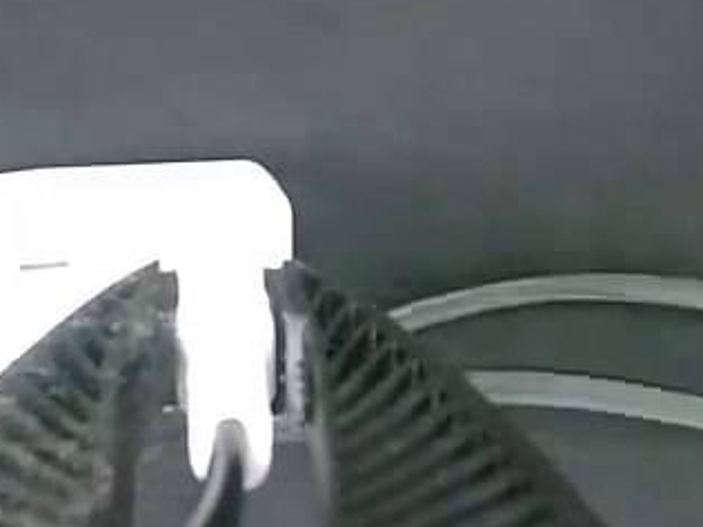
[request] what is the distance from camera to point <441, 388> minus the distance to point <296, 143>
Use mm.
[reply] around -34 millimetres
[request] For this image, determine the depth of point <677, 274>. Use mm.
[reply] around 163 millimetres
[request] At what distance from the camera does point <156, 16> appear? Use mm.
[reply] around 132 millimetres
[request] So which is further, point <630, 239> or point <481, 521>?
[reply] point <630, 239>
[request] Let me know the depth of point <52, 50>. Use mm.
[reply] around 131 millimetres
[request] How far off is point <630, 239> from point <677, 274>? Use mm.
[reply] around 10 millimetres
